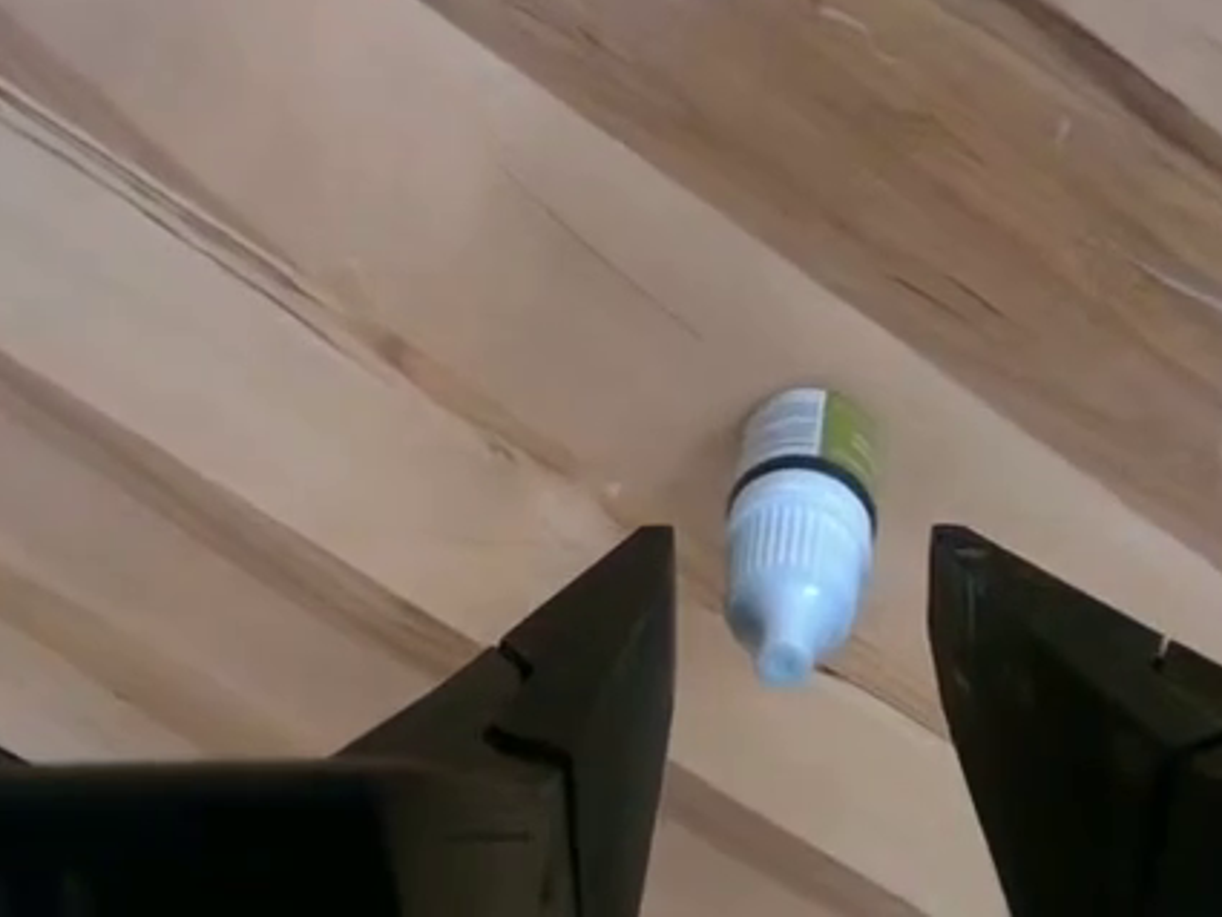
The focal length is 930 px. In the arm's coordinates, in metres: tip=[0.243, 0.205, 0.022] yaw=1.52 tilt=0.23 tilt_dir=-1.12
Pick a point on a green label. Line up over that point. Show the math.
Green label: at (852, 438)
Where the gripper would land: (805, 561)
Error right in the image ≈ 0.004 m
Error up in the image ≈ 0.003 m
Image right, in the arm's axes = (cos(yaw), sin(yaw)) = (cos(1.52), sin(1.52)) = (0.051, 0.999)
Image up, in the arm's axes = (-sin(yaw), cos(yaw)) = (-0.999, 0.051)
Move = error right × image right + error up × image up = 0.004 × (0.051, 0.999) + 0.003 × (-0.999, 0.051) = (-0.003, 0.004) m
Target = tip + move = (0.243, 0.205) + (-0.003, 0.004) = (0.240, 0.209) m
Distance to move = √((-0.003)² + 0.004²) = 0.005 m
Lined up to begin with (within 0.02 m)? 0.005 < 0.02, so yes
